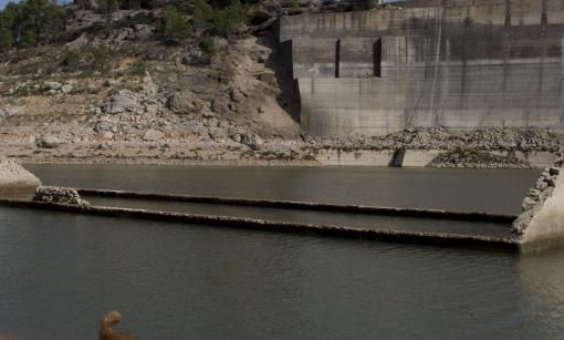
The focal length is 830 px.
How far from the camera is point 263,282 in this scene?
15.3 m

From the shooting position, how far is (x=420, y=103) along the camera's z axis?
72.4 metres

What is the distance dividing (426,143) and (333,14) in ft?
50.4

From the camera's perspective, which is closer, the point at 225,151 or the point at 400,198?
the point at 400,198

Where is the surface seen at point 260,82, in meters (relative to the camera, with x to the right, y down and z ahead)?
(-1.97, -8.02, 76.50)

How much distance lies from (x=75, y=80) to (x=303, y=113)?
22394 mm

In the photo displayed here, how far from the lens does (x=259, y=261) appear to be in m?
17.7

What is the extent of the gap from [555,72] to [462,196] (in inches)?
1425

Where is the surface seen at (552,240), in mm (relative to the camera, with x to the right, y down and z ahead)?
(6385, 1671, 19484)

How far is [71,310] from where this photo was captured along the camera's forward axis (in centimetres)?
1289

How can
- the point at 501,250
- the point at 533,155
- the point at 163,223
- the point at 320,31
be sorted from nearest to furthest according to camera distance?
the point at 501,250
the point at 163,223
the point at 533,155
the point at 320,31

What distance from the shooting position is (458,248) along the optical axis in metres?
19.0

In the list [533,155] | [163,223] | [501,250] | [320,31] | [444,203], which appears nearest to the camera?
[501,250]

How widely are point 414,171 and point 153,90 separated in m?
25.7

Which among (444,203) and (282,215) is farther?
(444,203)

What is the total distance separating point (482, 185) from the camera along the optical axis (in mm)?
45290

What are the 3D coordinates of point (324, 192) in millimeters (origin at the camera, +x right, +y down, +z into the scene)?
(2016, 1046, 39179)

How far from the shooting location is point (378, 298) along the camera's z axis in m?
14.0

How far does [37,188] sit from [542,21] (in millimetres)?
50736

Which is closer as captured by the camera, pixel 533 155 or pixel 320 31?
pixel 533 155

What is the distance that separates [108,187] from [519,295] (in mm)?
28405

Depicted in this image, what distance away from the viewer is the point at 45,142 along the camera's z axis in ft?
213

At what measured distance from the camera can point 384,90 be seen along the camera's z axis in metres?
73.1
